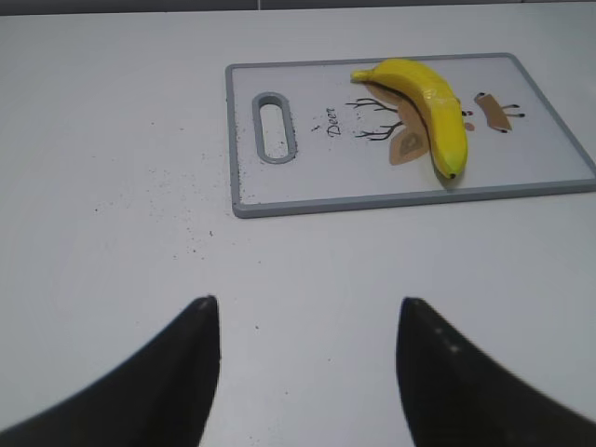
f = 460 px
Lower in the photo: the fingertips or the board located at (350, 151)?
The fingertips are lower in the photo.
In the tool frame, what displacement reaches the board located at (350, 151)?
Move 4.7 cm right, 3.3 cm down and 35.6 cm forward.
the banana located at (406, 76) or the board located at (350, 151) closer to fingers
Looks like the board.
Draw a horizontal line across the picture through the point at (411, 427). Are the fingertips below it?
No.
